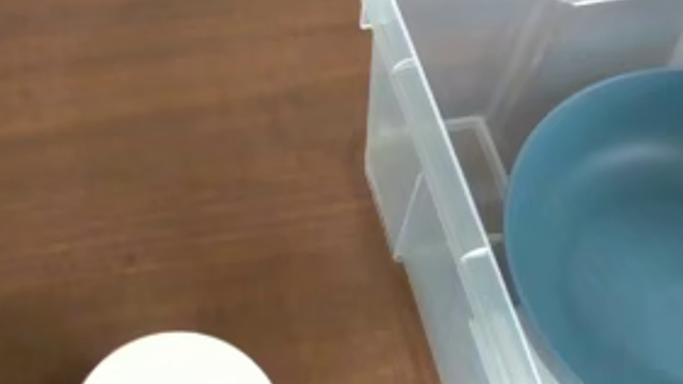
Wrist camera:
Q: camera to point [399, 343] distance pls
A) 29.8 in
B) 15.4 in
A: B
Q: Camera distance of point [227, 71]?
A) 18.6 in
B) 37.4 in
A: A
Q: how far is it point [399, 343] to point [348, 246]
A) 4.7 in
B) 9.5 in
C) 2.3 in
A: C
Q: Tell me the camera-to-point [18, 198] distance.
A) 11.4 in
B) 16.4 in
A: B
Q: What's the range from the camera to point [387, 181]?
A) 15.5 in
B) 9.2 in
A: A
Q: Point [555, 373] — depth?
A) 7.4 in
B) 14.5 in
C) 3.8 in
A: B
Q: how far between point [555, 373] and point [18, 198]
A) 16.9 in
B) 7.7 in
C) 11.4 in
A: C
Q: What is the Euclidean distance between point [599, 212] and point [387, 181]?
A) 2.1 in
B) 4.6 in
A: B
